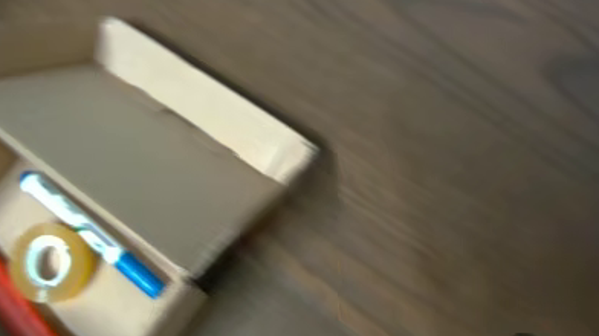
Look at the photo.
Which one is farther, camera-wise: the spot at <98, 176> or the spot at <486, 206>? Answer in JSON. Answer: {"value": "spot at <486, 206>"}
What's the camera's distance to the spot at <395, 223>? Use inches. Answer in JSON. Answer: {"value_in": 14.4}
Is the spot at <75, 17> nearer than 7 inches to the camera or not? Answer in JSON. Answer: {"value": false}
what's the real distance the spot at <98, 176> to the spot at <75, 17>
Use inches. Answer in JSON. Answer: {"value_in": 7.7}
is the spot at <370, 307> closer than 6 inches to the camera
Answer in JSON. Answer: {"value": false}
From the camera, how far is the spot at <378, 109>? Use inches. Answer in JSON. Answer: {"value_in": 15.5}
